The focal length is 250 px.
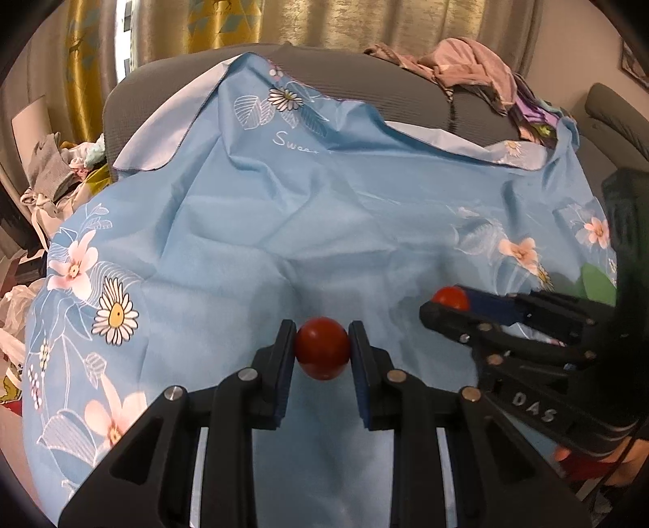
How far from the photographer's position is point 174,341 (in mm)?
165

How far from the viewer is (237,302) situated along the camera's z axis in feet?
0.591

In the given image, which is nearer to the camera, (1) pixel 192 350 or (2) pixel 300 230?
(1) pixel 192 350

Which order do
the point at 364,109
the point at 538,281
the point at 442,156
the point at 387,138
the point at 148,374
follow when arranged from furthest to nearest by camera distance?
the point at 442,156 → the point at 387,138 → the point at 364,109 → the point at 538,281 → the point at 148,374

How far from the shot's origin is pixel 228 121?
1.048 feet

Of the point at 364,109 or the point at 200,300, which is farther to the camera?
the point at 364,109

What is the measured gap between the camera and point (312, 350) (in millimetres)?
102

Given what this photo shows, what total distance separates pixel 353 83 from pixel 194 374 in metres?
0.501

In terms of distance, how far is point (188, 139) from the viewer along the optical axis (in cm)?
34.0

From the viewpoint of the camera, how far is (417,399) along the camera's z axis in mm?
64

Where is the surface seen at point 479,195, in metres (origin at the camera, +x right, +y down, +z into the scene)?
(0.289, -0.132, 0.391)

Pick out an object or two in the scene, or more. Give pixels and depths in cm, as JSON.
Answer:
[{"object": "red tomato", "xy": [322, 348], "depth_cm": 10.2}, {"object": "grey sofa", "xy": [365, 78], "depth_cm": 38.0}, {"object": "blue floral cloth", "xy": [283, 211], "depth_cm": 27.3}]

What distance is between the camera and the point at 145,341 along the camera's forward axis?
0.158 metres

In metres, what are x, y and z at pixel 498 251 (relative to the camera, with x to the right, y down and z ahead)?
(0.220, -0.018, 0.260)

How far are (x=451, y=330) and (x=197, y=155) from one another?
0.388m

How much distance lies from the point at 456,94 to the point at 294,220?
54.8 centimetres

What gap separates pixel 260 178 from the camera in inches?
12.21

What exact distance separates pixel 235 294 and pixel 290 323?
90 millimetres
